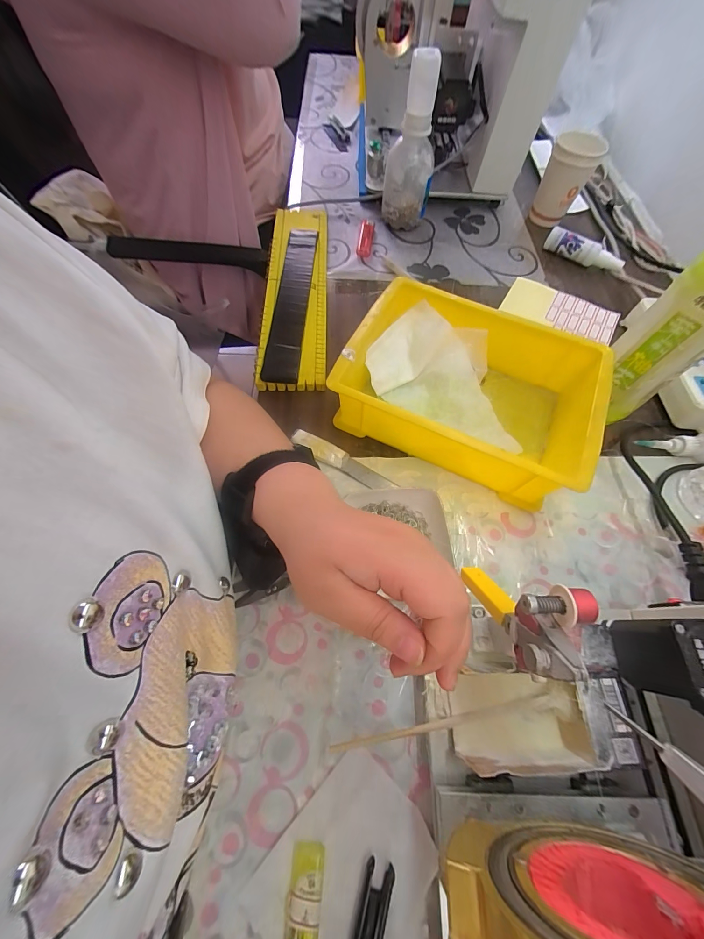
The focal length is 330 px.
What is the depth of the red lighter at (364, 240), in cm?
50.8
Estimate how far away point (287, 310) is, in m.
0.435
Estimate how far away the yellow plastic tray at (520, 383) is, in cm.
34.6
